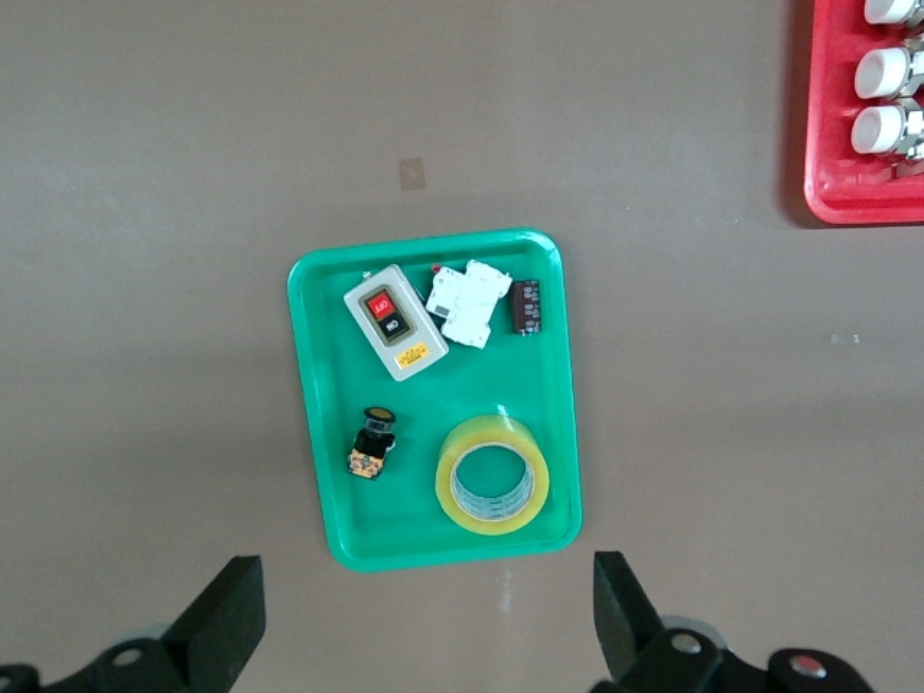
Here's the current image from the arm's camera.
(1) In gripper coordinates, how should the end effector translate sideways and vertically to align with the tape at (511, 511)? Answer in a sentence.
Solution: It's 55 mm to the right and 131 mm down in the gripper's frame.
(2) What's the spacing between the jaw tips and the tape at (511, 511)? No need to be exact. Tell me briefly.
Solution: approx 412 mm
